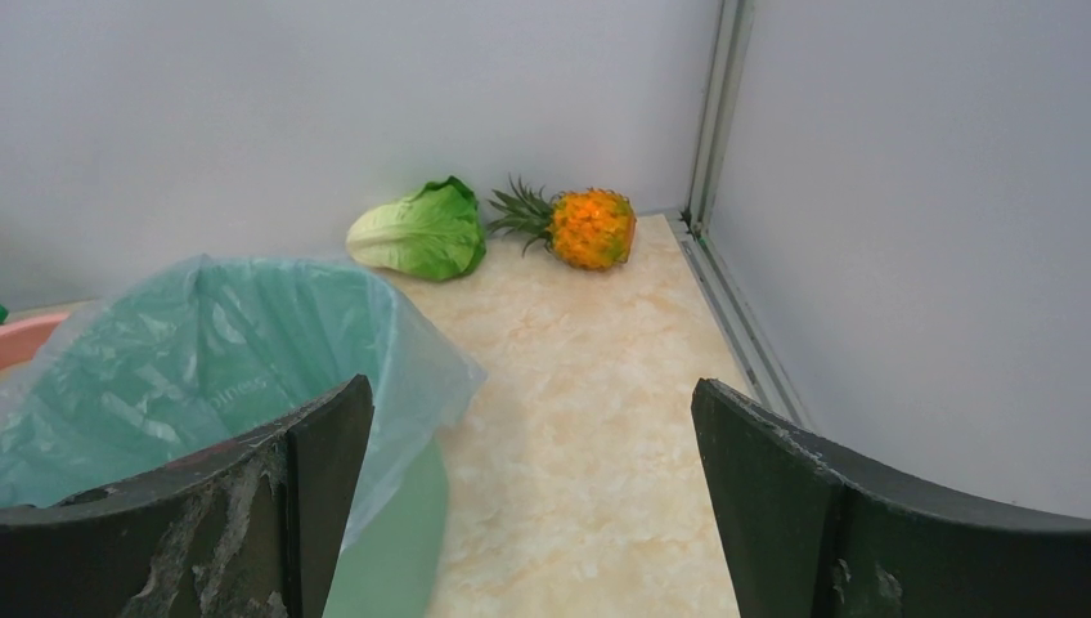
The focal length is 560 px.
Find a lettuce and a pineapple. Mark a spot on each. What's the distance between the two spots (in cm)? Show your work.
Lettuce: at (418, 234), depth ≈ 69.8 cm
Pineapple: at (584, 222), depth ≈ 67.2 cm
Gap in the image plane ≈ 20.6 cm
Depth gap = 69.8 - 67.2 = 2.6 cm
Straight-line distance = √(gap in the image plane² + depth gap²) = √(20.6² + 2.6²) = 20.8 cm
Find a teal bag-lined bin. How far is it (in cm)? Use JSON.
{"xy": [183, 361], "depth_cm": 38.8}
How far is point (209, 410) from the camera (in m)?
0.413
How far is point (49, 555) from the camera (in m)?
0.051
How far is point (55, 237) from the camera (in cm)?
69.6
